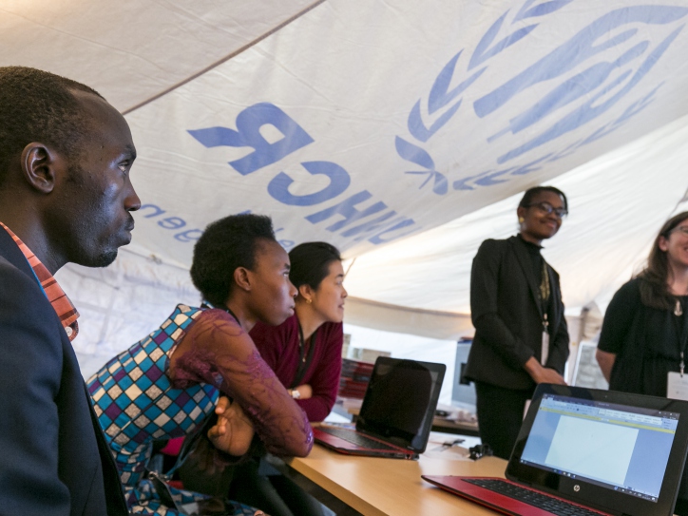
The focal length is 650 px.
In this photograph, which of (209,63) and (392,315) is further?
(392,315)

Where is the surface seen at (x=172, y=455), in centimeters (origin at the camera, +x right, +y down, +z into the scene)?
(-52, 60, 197)

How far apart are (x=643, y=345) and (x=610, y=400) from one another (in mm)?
1155

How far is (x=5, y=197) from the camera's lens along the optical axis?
0.87 metres

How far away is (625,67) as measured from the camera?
302 centimetres

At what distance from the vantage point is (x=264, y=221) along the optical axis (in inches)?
82.5

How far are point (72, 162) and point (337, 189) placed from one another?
7.22 feet

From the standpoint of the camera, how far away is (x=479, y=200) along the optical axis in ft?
12.6

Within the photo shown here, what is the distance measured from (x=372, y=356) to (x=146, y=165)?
204 cm

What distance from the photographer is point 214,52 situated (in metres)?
1.98

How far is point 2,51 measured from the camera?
69.6 inches

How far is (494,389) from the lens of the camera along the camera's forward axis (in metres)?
2.52

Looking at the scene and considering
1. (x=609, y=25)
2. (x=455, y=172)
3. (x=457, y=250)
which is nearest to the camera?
(x=609, y=25)

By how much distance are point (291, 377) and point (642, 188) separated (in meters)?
3.30

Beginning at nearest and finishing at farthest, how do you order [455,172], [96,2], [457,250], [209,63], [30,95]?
[30,95]
[96,2]
[209,63]
[455,172]
[457,250]

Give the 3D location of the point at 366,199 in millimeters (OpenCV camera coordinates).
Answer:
(111, -294, 3241)

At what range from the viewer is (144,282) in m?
3.29

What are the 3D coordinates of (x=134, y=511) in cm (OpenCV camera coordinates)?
(-49, 59, 152)

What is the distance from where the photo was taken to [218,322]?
1.58m

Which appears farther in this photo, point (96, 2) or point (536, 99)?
point (536, 99)

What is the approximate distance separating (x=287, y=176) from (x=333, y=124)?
37cm

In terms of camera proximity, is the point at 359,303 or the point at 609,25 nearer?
the point at 609,25

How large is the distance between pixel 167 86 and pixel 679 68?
8.52 feet
